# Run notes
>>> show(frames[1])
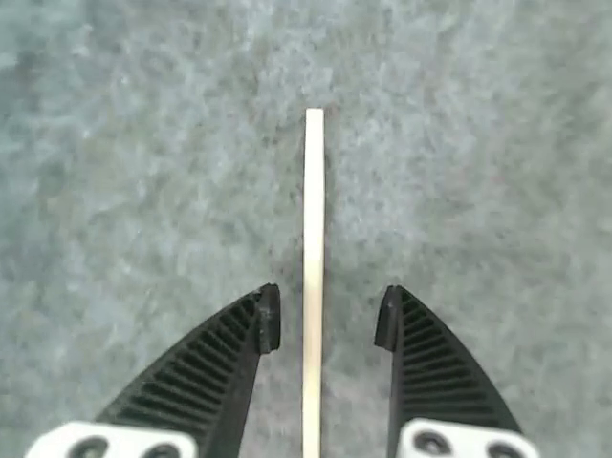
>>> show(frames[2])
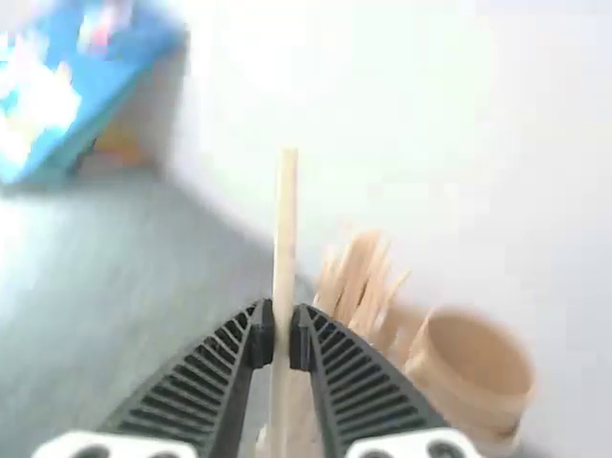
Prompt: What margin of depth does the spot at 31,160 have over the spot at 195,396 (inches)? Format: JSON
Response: {"estimate_in": 16.4}

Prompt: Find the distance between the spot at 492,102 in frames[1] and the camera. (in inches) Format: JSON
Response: {"estimate_in": 4.6}

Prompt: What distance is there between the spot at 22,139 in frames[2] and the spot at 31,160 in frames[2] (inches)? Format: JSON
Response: {"estimate_in": 1.1}

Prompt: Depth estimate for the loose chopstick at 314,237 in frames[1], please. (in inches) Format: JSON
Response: {"estimate_in": 4.7}

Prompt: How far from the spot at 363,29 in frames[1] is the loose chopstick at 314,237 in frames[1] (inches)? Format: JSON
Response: {"estimate_in": 2.2}

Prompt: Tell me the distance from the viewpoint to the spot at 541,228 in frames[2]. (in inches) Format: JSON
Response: {"estimate_in": 15.7}

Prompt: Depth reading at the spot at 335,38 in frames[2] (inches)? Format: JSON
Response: {"estimate_in": 17.3}

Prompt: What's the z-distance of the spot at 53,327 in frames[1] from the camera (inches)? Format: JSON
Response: {"estimate_in": 5.0}

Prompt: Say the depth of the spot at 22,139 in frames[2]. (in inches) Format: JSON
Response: {"estimate_in": 19.9}

